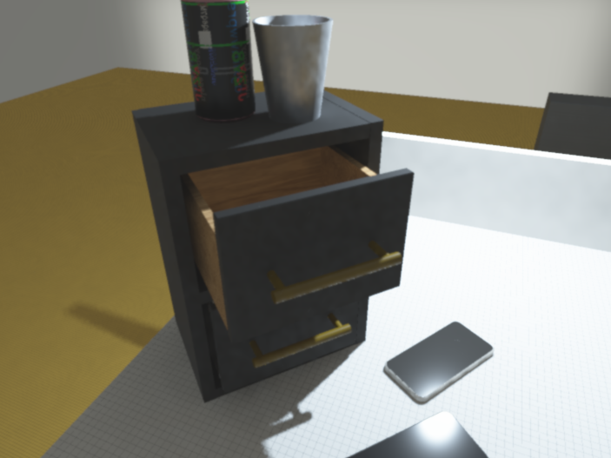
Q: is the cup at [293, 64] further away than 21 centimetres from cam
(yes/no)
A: yes
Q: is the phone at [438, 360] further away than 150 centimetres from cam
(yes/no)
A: no
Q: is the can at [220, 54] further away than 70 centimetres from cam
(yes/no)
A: no
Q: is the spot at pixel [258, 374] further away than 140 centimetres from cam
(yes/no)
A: no
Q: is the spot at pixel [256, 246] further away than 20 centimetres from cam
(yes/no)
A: yes
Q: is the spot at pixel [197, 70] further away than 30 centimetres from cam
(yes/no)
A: yes
